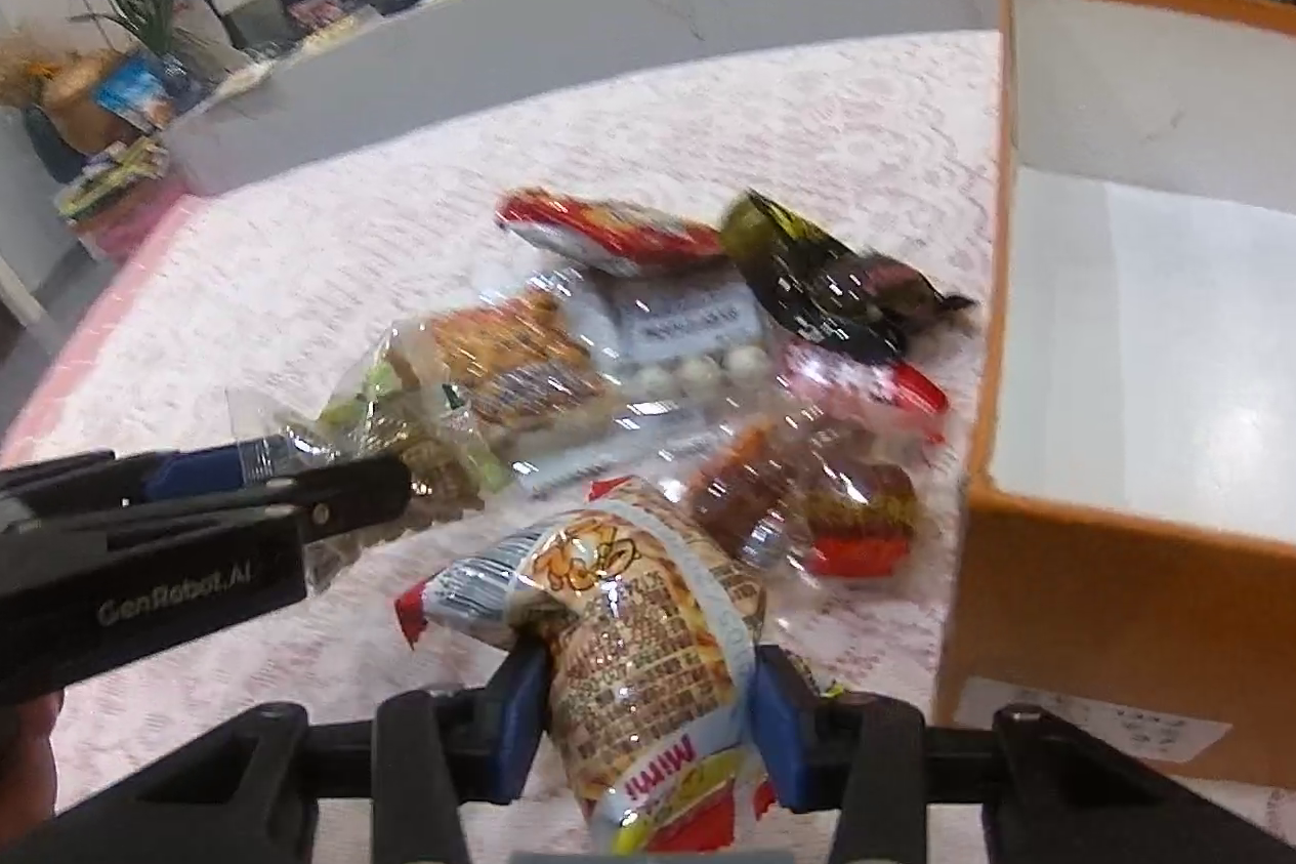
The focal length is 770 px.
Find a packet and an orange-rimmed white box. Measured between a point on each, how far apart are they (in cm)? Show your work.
Packet: pixel (643, 613), depth ≈ 13.1 cm
Orange-rimmed white box: pixel (1224, 479), depth ≈ 22.2 cm
Difference across the image ≈ 20.9 cm
Depth difference = 22.2 - 13.1 = 9.1 cm
Straight-line distance = √(difference across the image² + depth difference²) = √(20.9² + 9.1²) = 22.8 cm
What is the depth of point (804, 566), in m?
0.244
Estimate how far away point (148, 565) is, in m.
0.125
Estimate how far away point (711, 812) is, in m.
0.128
